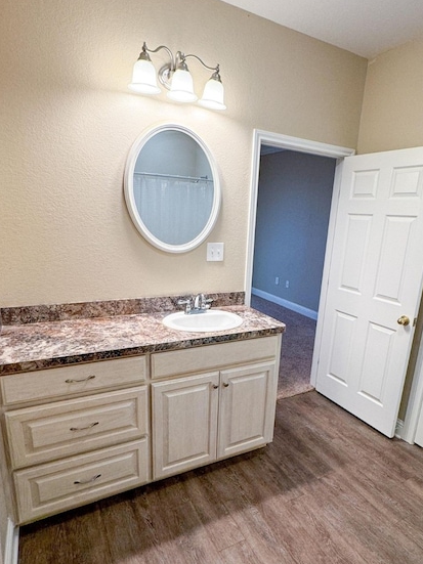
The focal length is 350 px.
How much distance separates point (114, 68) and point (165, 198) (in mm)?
651

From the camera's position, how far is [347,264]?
2.50m

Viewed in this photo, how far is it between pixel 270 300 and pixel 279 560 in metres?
4.62

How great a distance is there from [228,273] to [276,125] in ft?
3.24

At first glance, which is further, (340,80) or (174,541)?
(340,80)

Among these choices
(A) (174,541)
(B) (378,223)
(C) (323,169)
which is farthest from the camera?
(C) (323,169)

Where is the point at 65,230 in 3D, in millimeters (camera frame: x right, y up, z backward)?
(-729, 247, -1873)

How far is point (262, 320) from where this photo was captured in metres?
2.06

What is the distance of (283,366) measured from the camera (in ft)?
10.8

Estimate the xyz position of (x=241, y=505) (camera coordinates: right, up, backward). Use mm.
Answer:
(156, -1145, -1696)

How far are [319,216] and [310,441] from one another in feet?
11.4

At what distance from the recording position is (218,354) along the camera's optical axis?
1797 millimetres

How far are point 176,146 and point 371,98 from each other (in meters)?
1.48

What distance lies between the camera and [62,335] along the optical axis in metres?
1.71

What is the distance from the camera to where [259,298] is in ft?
19.7

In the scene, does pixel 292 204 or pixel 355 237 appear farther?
pixel 292 204

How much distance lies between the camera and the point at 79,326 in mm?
1849

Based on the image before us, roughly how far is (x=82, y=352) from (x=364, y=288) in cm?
184

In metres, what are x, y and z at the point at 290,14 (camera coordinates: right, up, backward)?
(0.46, 1.50, -2.08)

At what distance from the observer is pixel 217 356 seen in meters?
1.80

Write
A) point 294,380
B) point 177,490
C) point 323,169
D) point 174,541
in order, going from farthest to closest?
1. point 323,169
2. point 294,380
3. point 177,490
4. point 174,541

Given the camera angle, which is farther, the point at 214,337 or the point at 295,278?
the point at 295,278

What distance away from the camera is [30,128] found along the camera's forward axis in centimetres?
176
